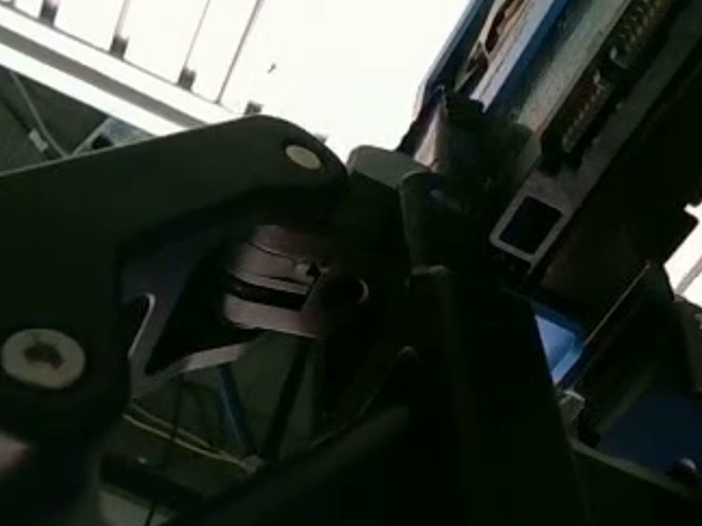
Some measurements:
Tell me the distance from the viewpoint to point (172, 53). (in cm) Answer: approx. 49.2 centimetres
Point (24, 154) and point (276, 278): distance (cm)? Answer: approx. 153.1 centimetres
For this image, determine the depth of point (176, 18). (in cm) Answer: approx. 48.1 centimetres
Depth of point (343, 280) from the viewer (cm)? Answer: approx. 11.3 centimetres
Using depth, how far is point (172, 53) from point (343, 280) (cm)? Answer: approx. 40.9 centimetres
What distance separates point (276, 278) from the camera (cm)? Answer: approx. 11.0 centimetres
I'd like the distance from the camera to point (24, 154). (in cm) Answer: approx. 153.2 centimetres
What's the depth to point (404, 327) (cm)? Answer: approx. 9.8 centimetres
